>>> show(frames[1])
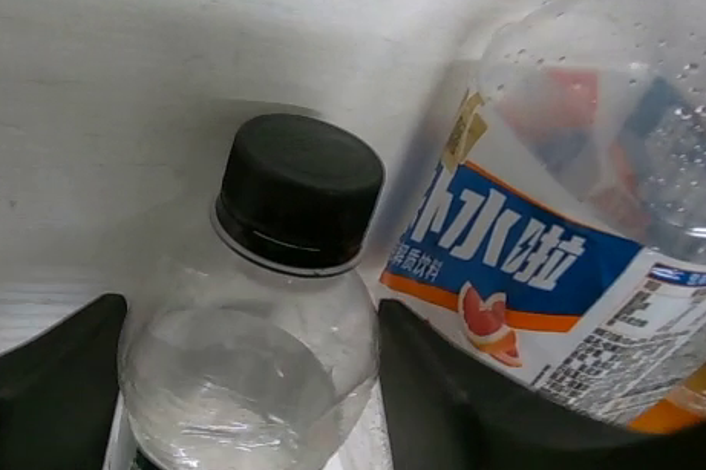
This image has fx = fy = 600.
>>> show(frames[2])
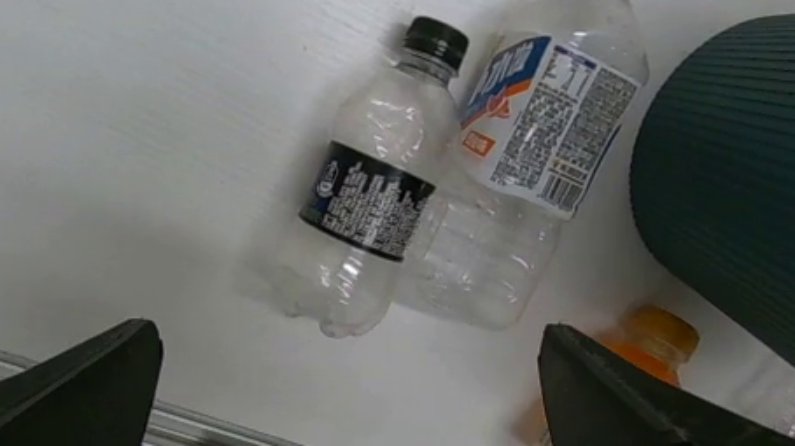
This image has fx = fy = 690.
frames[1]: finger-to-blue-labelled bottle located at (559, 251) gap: 7 cm
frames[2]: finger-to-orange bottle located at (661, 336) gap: 32 cm
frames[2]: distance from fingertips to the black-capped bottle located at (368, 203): 17 cm
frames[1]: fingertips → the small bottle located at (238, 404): 4 cm
